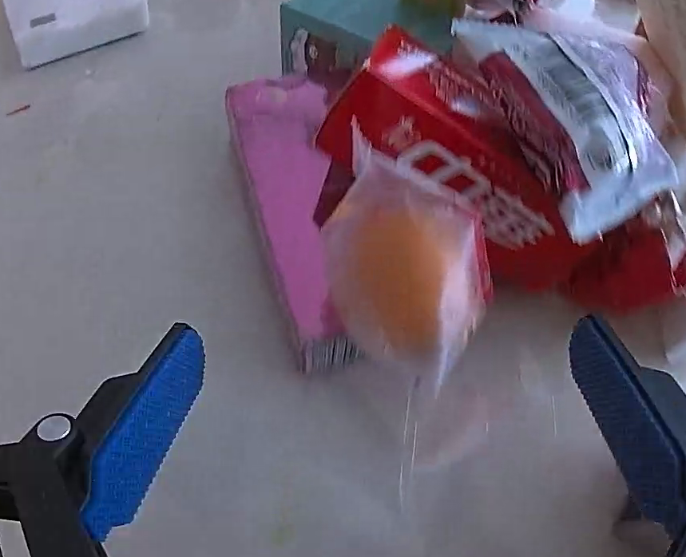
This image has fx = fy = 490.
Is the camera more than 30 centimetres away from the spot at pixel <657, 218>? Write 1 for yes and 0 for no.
0

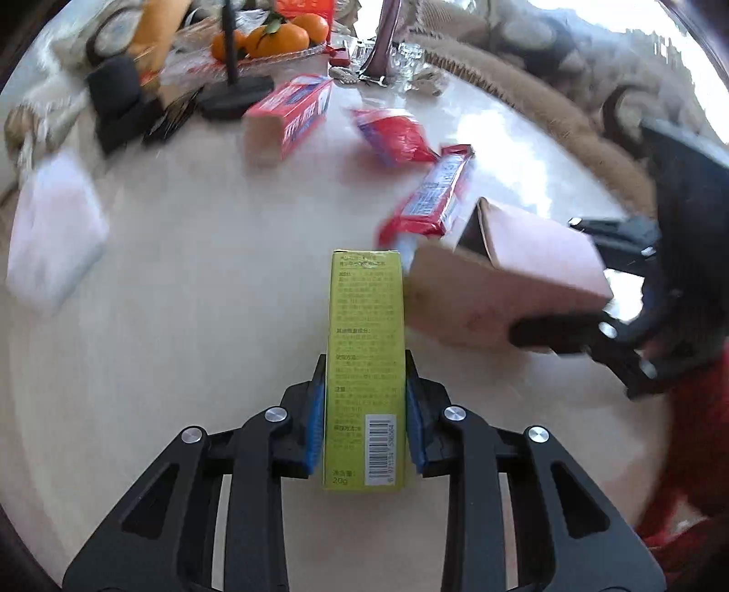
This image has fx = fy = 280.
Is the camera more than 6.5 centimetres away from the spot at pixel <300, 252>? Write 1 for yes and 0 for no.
1

